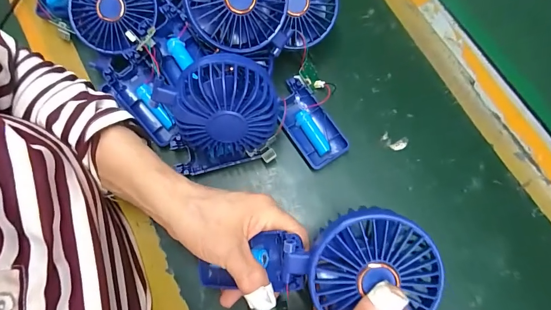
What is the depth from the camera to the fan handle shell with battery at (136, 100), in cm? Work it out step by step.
Edge pixels: (104, 70), (179, 145)
Actual size across the line of sight ≈ 10.7 cm
Size in pixels = sqrt((179 - 104)^2 + (145 - 70)^2) = 106 px
Focal length ≈ 330 px
Distance = focal length * actual size / size in pixels = 330 * 10.7 / 106 = 33.3 cm
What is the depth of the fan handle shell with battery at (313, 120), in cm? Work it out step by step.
Edge pixels: (286, 80), (341, 155)
Actual size across the line of sight ≈ 9.4 cm
Size in pixels = sqrt((341 - 286)^2 + (155 - 80)^2) = 93 px
Distance = focal length * actual size / size in pixels = 330 * 9.4 / 93 = 33.4 cm
